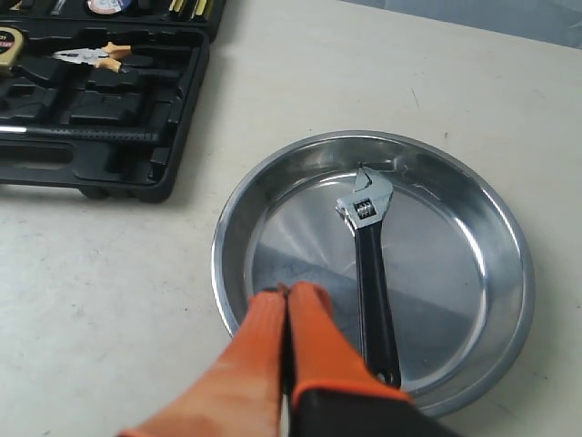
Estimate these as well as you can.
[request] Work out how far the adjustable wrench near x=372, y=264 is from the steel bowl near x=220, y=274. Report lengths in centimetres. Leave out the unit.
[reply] 11.9
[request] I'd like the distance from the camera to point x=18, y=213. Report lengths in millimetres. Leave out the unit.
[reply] 404
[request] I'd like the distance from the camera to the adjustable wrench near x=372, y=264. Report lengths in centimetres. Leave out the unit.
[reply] 35.6
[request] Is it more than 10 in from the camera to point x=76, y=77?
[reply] Yes.
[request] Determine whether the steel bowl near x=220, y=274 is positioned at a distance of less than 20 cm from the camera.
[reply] No.
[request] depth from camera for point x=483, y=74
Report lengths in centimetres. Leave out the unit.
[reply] 50.2
